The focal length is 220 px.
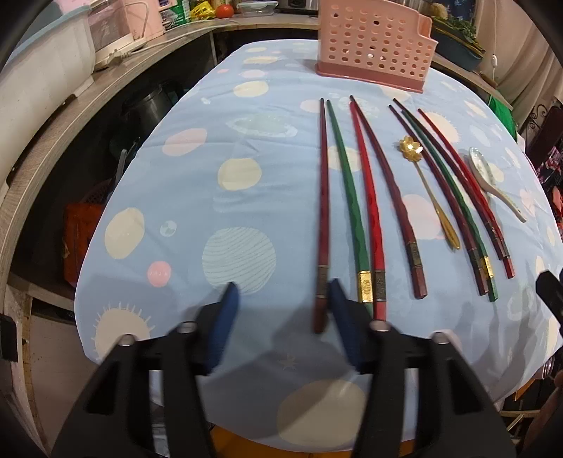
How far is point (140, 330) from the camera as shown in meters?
0.109

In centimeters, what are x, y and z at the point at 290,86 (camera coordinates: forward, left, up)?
(24.0, -1.1, 18.6)

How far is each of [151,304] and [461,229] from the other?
0.246m

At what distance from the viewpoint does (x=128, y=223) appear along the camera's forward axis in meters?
0.148

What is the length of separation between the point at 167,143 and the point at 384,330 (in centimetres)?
24.0

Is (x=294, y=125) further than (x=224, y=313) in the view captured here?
Yes

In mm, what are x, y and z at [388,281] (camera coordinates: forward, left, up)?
(124, -68, -34)

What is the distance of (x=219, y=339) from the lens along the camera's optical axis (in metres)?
0.079

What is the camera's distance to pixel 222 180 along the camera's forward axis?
0.163 m

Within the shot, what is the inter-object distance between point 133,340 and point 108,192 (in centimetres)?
53.6

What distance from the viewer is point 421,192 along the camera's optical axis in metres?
0.157

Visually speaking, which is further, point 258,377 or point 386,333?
point 258,377

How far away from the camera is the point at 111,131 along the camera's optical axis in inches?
16.57

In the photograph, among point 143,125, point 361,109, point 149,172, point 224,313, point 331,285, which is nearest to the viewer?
point 224,313

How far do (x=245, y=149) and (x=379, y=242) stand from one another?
0.134 metres

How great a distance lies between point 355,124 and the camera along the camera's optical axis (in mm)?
196

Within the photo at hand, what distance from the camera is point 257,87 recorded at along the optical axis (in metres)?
0.240
